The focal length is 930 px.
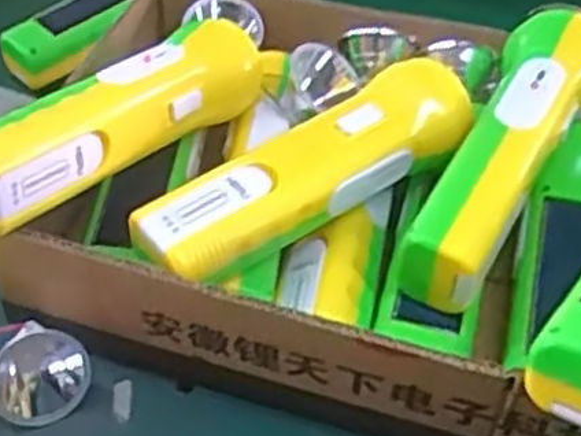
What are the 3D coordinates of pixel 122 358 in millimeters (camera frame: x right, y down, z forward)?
(-77, 64, 422)

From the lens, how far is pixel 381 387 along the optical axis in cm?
37.5

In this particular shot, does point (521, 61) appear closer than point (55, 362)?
No

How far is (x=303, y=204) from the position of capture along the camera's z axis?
0.40m

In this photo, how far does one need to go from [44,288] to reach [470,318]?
0.599 feet

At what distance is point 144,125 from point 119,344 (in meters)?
0.10

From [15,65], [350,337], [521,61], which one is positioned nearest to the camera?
[350,337]

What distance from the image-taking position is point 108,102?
0.40 meters

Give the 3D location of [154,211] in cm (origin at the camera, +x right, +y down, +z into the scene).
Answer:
(-5.6, -0.3, 38.0)

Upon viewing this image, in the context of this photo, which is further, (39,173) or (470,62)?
(470,62)

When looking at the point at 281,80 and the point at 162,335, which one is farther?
the point at 281,80

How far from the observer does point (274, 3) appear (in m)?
0.52

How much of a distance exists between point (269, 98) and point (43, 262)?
0.502 feet

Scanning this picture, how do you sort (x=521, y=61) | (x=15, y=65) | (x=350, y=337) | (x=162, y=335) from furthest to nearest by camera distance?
(x=15, y=65) > (x=521, y=61) > (x=162, y=335) > (x=350, y=337)

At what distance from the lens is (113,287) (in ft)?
1.26

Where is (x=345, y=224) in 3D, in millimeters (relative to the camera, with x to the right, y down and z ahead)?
(24, 3, 424)

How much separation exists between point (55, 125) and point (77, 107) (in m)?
0.02

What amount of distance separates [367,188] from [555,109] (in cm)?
9.3

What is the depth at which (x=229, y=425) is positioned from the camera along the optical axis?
0.41 m

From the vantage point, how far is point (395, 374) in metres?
0.36

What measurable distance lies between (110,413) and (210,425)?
45 millimetres

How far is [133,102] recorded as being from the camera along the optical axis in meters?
0.41

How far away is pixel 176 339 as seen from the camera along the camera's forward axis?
39.7cm
